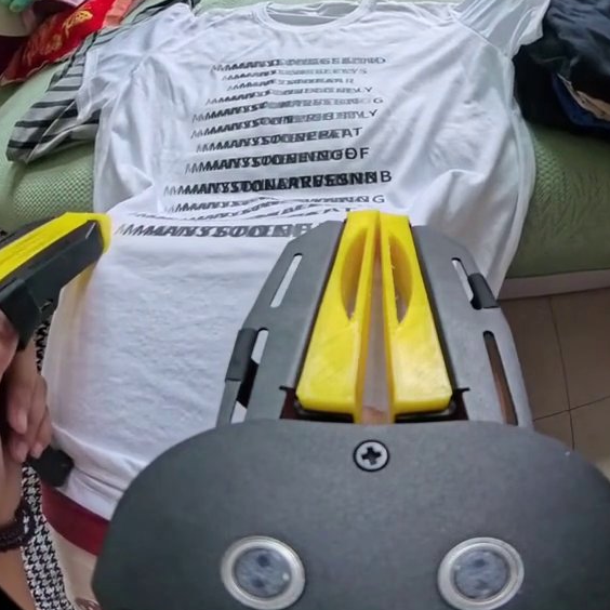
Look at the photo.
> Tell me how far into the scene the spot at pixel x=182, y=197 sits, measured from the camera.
approximately 0.317 m
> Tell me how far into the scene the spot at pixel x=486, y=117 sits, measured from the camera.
approximately 0.249 m
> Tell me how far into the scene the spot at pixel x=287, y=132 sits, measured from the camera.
approximately 0.297 m
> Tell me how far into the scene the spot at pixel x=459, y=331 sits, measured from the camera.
approximately 0.070 m
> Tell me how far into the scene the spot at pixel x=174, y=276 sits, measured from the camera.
approximately 0.203 m
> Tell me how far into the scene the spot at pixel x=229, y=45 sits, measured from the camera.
approximately 0.369 m
